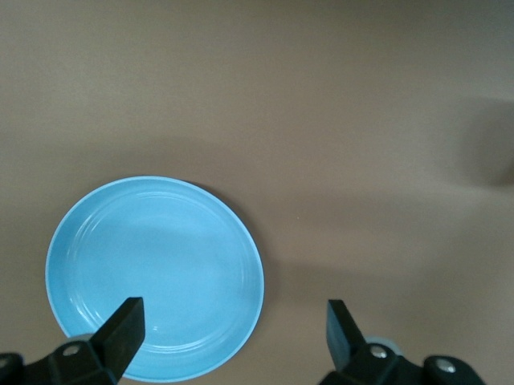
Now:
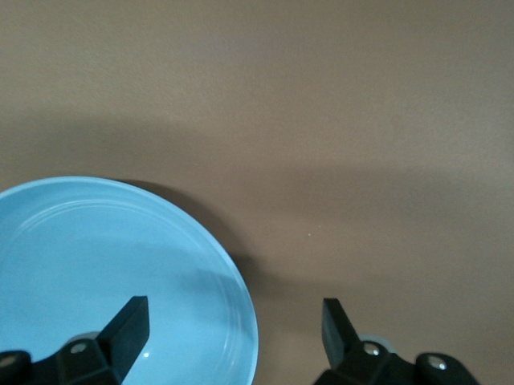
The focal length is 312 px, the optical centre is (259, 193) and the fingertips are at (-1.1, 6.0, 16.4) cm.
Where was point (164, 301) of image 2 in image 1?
[200, 272]
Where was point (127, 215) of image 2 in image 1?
[180, 205]
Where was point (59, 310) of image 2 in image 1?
[124, 277]
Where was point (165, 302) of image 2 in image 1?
[201, 273]
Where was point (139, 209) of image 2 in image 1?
[190, 201]
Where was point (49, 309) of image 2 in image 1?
[117, 276]
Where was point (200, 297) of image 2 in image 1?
[227, 271]
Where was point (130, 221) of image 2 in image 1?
[182, 209]
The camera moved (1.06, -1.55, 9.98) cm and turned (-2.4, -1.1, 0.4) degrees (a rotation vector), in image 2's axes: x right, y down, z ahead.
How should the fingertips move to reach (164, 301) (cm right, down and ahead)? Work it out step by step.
In image 1: (200, 272)
Lens distortion: small
With the camera's turn undone = (200, 272) rotated by (2.4, 1.1, -0.4) degrees = (207, 258)
Shift in x = 207 - 164 = 43 px
Pixels from centre = 207 - 259 = -52 px
Depth = (focal length * move right - pixels from centre * move ahead) / shift = (312 * 1.06 - (-52) * 9.98) / 43 = (330.72 - (-518.96)) / 43 = 849.68 / 43 = 19.8 cm
Right of the camera = (x - centre x) * depth / focal length = (164 - 259) * 19.8 / 312 = -6.0 cm
Down from the camera = (y - centre y) * depth / focal length = (301 - 193) * 19.8 / 312 = 6.9 cm
Offset = (right, down, depth) - fingertips = (-6.0, 6.9, 19.8) - (-1.1, 6.0, 16.4) = (-4.9, 0.9, 3.4) cm
If I closed now, would that point be between the fingertips? no
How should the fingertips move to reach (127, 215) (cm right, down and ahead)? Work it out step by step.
In image 1: (180, 205)
Lens distortion: small
With the camera's turn undone = (180, 205) rotated by (2.4, 1.1, -0.4) degrees = (186, 192)
Shift in x = 186 - 127 = 59 px
Pixels from centre = 186 - 259 = -73 px
Depth = (focal length * move right - pixels from centre * move ahead) / shift = (312 * 1.06 - (-73) * 9.98) / 59 = (330.72 - (-728.54)) / 59 = 1059.26 / 59 = 18.0 cm
Right of the camera = (x - centre x) * depth / focal length = (127 - 259) * 18.0 / 312 = -7.6 cm
Down from the camera = (y - centre y) * depth / focal length = (215 - 193) * 18.0 / 312 = 1.3 cm
Offset = (right, down, depth) - fingertips = (-7.6, 1.3, 18.0) - (-1.1, 6.0, 16.4) = (-6.5, -4.7, 1.6) cm
If I closed now, would that point be between the fingertips? no
